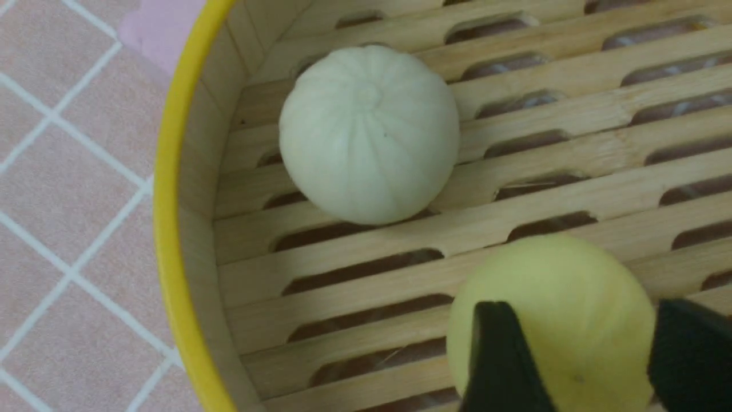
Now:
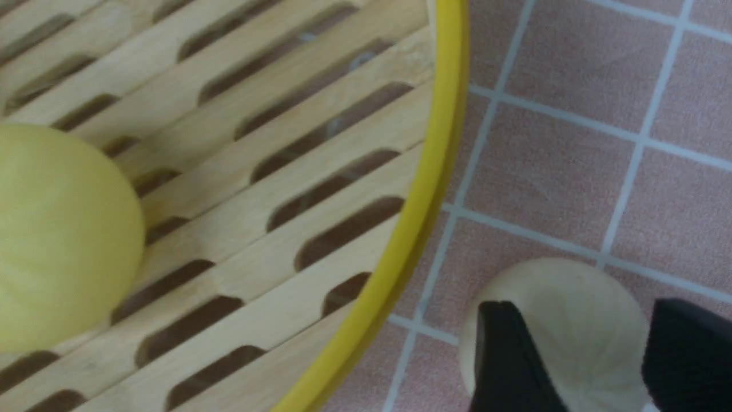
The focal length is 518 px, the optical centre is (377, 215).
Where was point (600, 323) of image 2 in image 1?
out of view
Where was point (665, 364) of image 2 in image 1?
on the gripper
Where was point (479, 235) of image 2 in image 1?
out of view
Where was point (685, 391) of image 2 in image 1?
on the gripper
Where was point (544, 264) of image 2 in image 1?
out of view
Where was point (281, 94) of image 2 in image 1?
out of view
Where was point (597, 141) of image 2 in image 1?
out of view
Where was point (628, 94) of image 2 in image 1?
out of view
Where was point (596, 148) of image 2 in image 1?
out of view
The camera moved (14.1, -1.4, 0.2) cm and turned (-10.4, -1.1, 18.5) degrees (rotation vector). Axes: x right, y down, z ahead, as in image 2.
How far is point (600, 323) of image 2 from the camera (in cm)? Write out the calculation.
Same point in image 1: out of view, so can't triangulate
Estimated depth ~ 13.3 cm
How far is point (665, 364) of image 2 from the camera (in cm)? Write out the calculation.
Same point in image 1: it moves with the camera, so can't triangulate
Estimated depth ~ 10.2 cm
